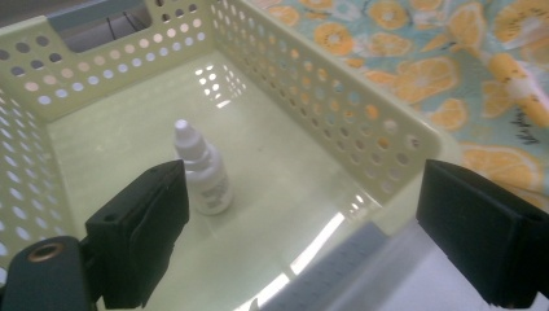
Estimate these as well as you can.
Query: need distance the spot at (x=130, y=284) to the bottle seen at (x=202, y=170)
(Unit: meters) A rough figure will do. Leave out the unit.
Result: 0.11
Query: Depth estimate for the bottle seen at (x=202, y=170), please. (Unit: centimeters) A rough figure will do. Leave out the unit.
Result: 17
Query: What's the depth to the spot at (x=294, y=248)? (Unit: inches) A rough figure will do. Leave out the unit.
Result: 8
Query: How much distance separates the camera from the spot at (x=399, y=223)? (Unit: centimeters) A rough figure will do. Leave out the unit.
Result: 11
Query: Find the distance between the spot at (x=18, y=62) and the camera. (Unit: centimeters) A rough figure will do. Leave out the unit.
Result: 23
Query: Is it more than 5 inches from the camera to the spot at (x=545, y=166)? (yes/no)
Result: yes
